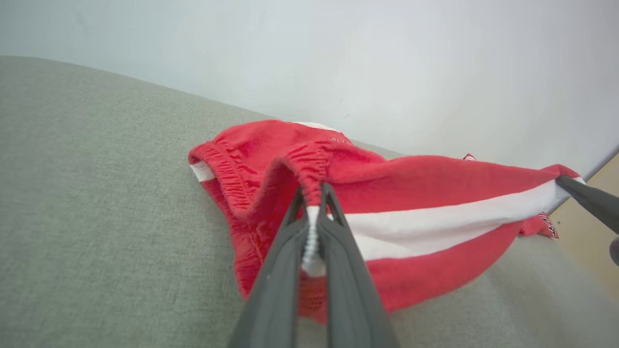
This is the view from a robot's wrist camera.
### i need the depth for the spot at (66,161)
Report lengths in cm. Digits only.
16.4

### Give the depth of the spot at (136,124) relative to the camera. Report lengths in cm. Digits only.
22.7

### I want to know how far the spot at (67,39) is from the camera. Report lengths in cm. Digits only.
39.6

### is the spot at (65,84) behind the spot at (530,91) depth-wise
Nope.

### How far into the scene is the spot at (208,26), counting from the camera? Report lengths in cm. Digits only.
43.7

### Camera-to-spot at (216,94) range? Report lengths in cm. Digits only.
50.6

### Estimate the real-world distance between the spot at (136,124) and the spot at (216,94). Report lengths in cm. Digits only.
30.3

